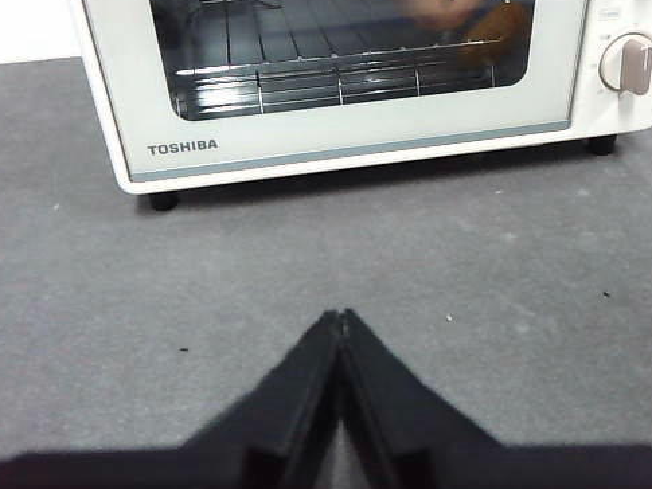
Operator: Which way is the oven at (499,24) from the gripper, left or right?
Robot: right
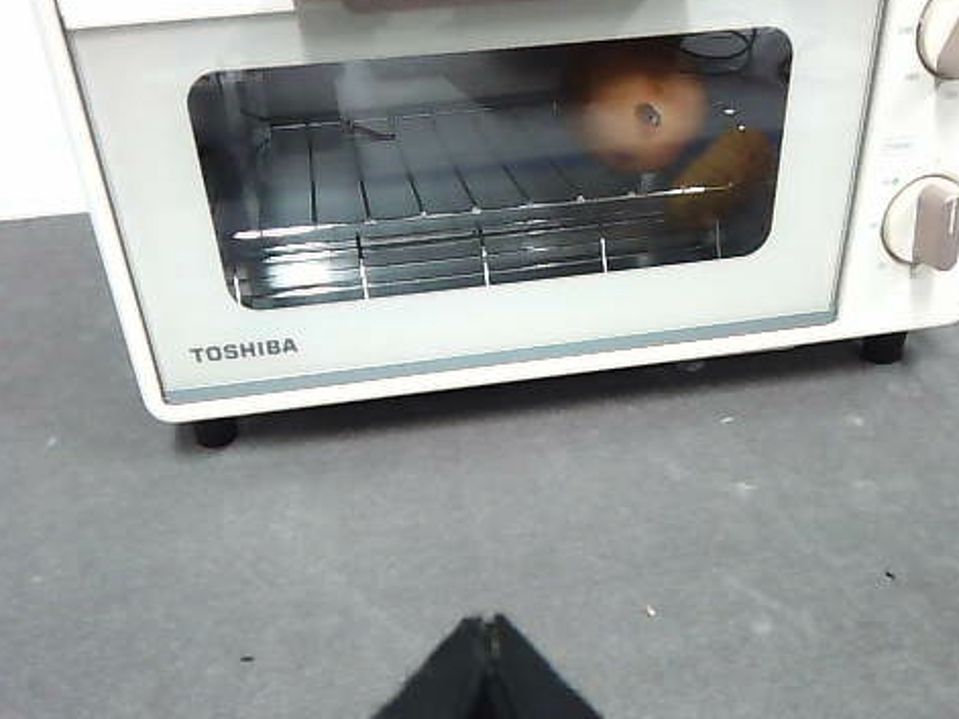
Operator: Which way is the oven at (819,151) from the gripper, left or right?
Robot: right
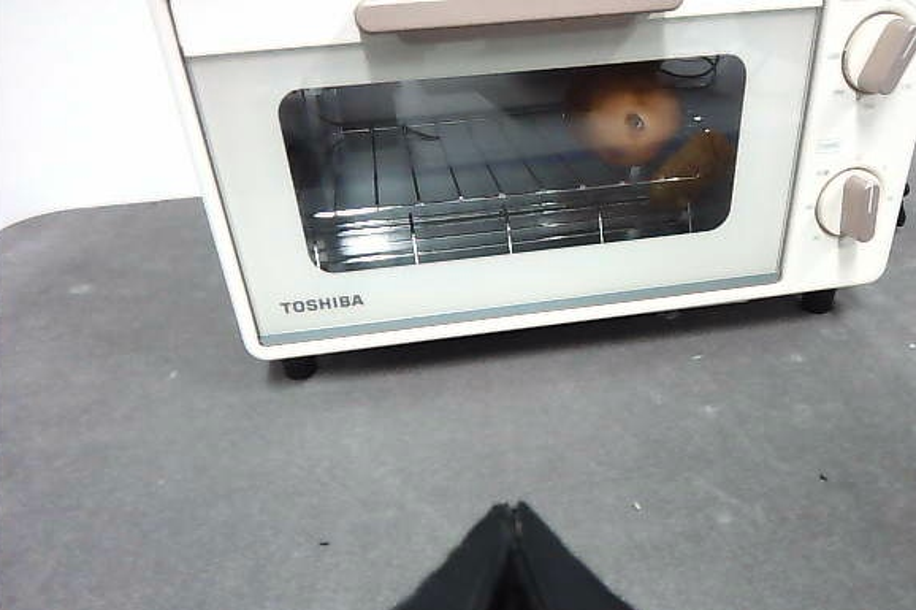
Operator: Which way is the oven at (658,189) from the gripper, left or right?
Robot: right
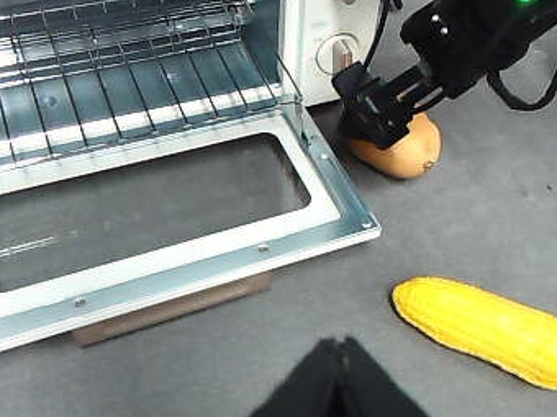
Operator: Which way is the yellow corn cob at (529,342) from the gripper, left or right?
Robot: right
